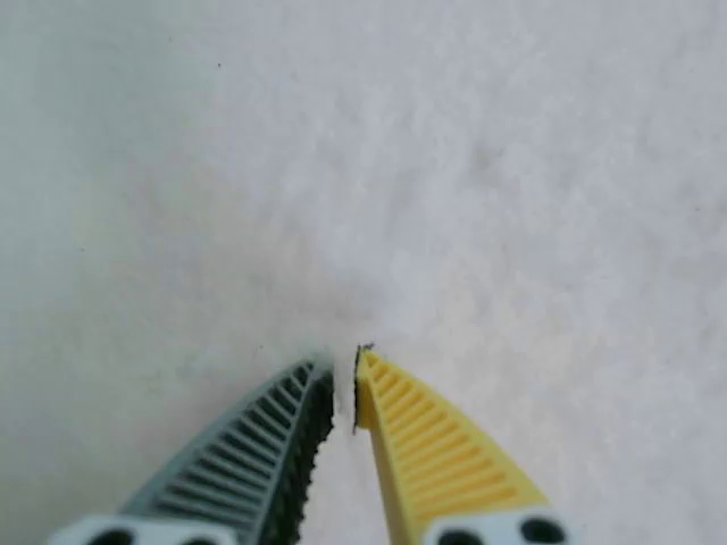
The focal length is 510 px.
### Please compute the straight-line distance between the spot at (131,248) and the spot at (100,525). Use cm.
11.0 cm

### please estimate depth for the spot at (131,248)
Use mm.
167 mm

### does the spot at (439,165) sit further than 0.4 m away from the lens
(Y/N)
N

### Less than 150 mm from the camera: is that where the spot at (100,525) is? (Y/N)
Y

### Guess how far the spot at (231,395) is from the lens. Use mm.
158 mm

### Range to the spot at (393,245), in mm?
159 mm

